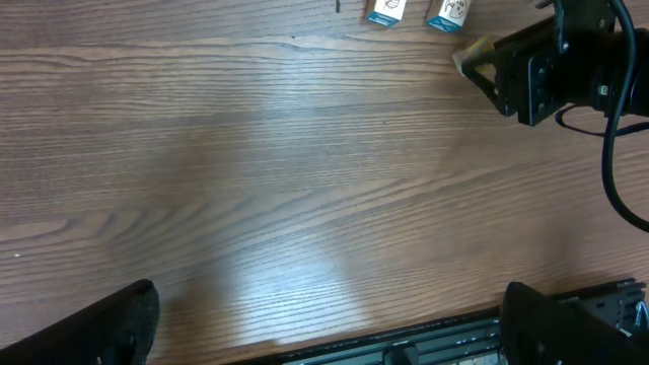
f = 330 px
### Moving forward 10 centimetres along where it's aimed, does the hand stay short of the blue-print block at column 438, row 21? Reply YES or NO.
YES

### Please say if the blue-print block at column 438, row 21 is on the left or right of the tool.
right

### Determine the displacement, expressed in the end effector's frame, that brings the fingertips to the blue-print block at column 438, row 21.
right by 12.0 centimetres / up by 7.3 centimetres / forward by 31.7 centimetres

